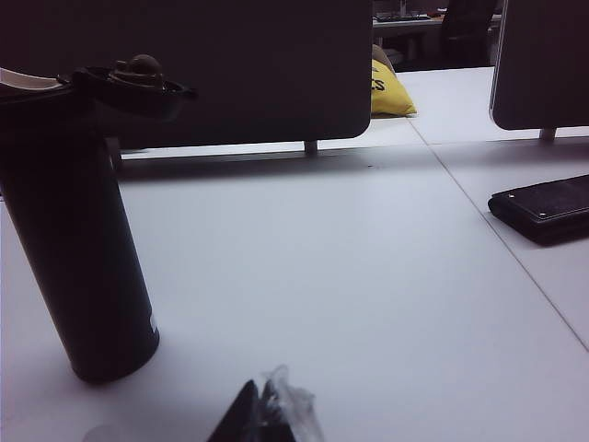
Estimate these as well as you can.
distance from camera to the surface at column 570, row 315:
0.339 m.
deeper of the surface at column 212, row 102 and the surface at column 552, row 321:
The surface at column 212, row 102.
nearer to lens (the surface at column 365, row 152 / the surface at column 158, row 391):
The surface at column 158, row 391.
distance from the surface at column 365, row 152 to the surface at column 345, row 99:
0.096 m.
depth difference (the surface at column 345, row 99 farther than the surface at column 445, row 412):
0.417 m.
